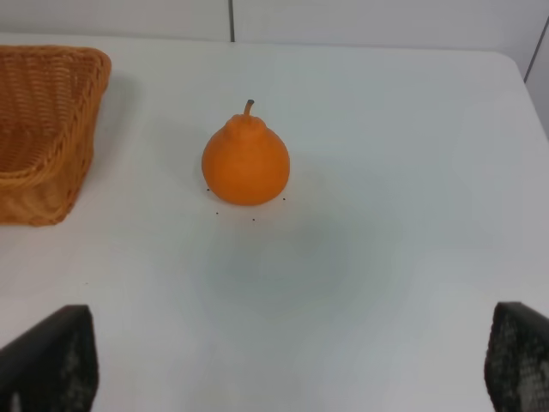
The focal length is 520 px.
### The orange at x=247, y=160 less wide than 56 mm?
no

